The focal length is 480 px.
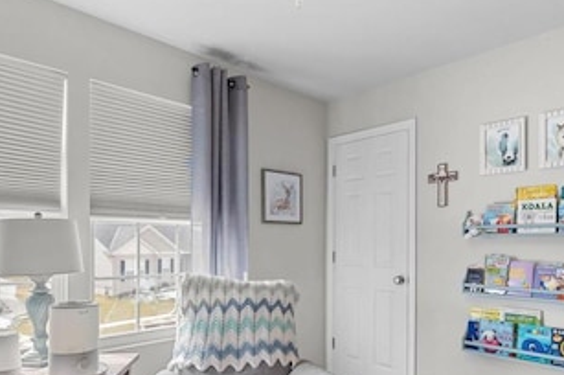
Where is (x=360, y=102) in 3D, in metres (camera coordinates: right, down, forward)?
(0.63, -0.65, 3.84)

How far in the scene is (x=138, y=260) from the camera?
2.97m

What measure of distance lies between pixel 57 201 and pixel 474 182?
8.02 feet

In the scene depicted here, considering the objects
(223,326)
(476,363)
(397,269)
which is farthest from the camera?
(397,269)

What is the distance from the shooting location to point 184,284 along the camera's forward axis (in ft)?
7.83

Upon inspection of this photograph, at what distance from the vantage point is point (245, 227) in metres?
3.27

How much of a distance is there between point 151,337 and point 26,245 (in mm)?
1241

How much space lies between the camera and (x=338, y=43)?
9.76 feet

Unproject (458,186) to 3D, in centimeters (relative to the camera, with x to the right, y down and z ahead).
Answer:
(116, 1, 311)

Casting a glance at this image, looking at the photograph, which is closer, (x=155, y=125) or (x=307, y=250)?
(x=155, y=125)

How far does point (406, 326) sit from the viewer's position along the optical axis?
331 centimetres

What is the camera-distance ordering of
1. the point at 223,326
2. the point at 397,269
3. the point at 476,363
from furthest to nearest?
the point at 397,269
the point at 476,363
the point at 223,326

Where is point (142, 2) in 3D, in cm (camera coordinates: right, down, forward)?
(-71, -93, 261)

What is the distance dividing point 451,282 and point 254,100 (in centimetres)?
188

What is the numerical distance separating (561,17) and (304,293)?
97.8 inches

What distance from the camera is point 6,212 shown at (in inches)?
94.8

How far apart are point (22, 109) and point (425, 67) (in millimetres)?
2454

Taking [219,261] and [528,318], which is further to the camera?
[219,261]

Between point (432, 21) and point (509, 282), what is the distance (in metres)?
1.54

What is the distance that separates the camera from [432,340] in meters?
3.16

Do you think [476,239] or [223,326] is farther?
[476,239]

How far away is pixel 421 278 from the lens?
3.27 meters

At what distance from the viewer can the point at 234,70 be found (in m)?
3.48
